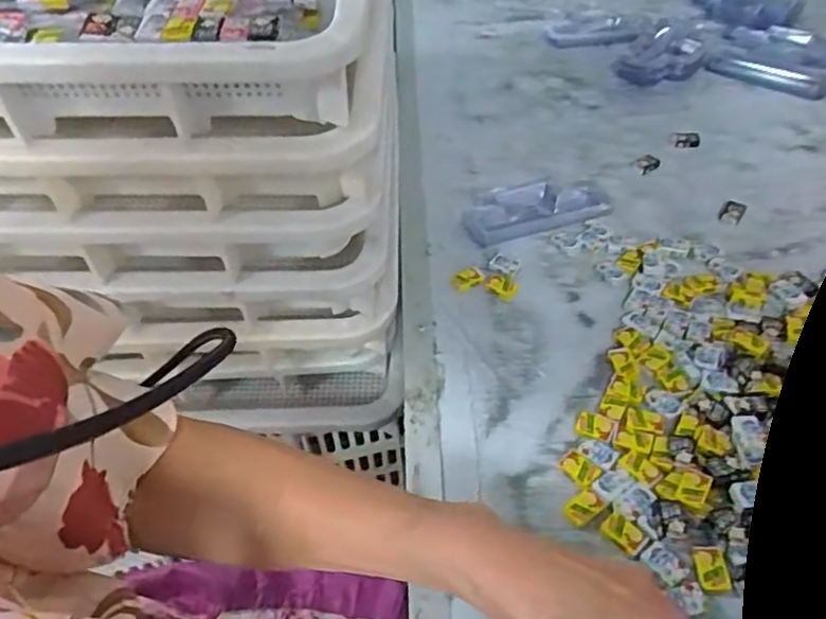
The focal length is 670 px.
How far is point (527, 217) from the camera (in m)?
0.64
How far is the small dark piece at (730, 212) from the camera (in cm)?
63.3
